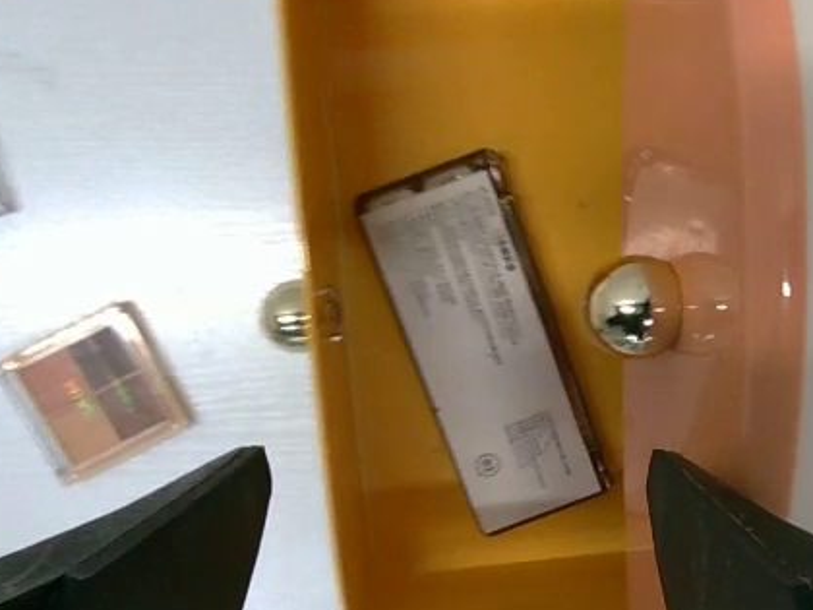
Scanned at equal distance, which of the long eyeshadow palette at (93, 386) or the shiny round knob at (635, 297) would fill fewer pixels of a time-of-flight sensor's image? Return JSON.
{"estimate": "the shiny round knob"}
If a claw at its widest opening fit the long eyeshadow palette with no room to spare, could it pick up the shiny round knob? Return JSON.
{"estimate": "yes"}
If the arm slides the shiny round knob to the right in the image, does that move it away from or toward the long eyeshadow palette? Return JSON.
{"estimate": "away from"}
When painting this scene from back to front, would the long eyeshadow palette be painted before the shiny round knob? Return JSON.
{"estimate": "yes"}
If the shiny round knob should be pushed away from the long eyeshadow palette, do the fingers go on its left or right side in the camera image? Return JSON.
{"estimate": "left"}
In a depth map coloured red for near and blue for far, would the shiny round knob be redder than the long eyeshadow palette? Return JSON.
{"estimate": "yes"}
